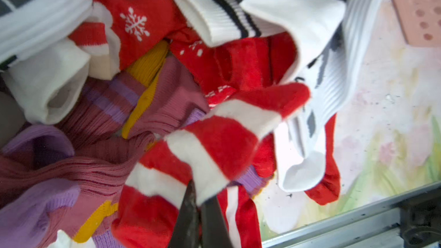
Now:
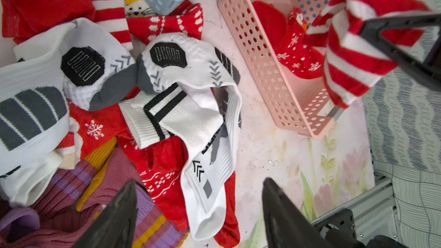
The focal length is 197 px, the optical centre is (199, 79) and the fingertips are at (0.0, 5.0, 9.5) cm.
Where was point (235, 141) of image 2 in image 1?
[360, 53]
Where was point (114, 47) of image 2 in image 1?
out of view
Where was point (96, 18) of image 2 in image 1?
out of view
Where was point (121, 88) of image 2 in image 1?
out of view
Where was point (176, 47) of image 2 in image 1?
out of view
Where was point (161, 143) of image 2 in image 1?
[242, 45]
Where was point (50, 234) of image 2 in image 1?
[90, 163]
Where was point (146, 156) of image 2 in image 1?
[219, 63]
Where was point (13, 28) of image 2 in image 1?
out of view
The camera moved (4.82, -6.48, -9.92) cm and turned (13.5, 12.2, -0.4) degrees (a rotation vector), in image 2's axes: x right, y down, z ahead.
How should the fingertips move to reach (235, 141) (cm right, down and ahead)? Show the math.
Match in image 1: (360, 53)
Lens distortion: small
With the camera's turn undone = (360, 53) rotated by (-13.5, -12.2, 0.4) degrees = (299, 101)
Disparity in x = 299 - 235 = 64 px
Pixels from centre = 299 - 199 = 100 px
Depth = (focal length * move right - pixels from centre * move ahead) / disparity = (197 * 4.82 - 100 * (-9.92)) / 64 = (949.54 - (-992)) / 64 = 1941.54 / 64 = 30.3 cm
Right of the camera: about 5.4 cm
Down from the camera: about 9.0 cm
From the fingertips = (right, down, depth) - fingertips = (5.4, 9.0, 30.3) - (0.0, 5.0, 9.5) = (5.4, 4.0, 20.8) cm
Is that point where the fingertips would close? no
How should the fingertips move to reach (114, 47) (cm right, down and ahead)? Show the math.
Match in image 1: out of view, so can't triangulate
Depth: about 25.3 cm
Right of the camera: about -11.0 cm
Down from the camera: about -3.8 cm
From the fingertips = (right, down, depth) - fingertips = (-11.0, -3.8, 25.3) - (0.0, 5.0, 9.5) = (-11.0, -8.8, 15.8) cm
Is that point where the fingertips would close? no
